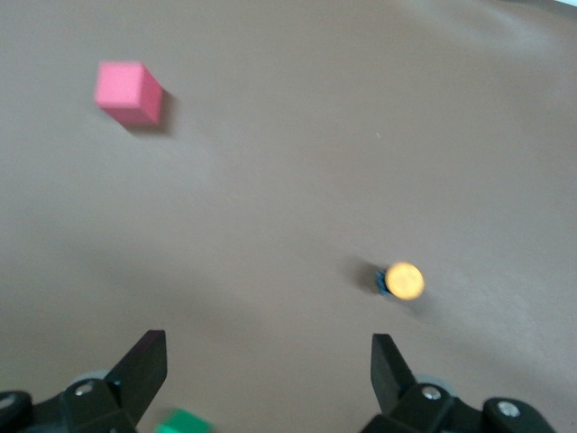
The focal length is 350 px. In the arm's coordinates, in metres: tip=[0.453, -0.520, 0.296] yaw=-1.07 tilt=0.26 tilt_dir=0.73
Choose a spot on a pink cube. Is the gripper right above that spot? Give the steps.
Pink cube: at (129, 94)
Where the gripper would land: (298, 305)
Gap right in the image ~ -0.212 m
Gap up in the image ~ 0.275 m
Image right, in the arm's axes = (cos(yaw), sin(yaw)) = (cos(-1.07), sin(-1.07)) = (0.480, -0.877)
Image up, in the arm's axes = (-sin(yaw), cos(yaw)) = (0.877, 0.480)
Move = gap right * image right + gap up * image up = -0.212 * (0.480, -0.877) + 0.275 * (0.877, 0.480) = (0.139, 0.318) m
Target = tip + move = (0.453, -0.520) + (0.139, 0.318) = (0.592, -0.202) m
Length of the move = sqrt(0.139**2 + 0.318**2) = 0.347 m
Lined up (within 0.02 m)? 0.347 >= 0.02, so no
